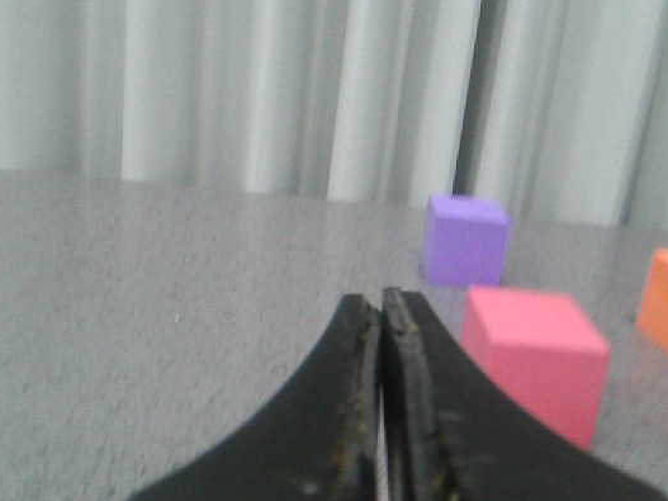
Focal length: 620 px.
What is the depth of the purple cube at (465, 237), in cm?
55.0
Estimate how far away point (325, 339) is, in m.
0.101
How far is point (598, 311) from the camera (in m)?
0.503
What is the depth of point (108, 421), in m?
0.303
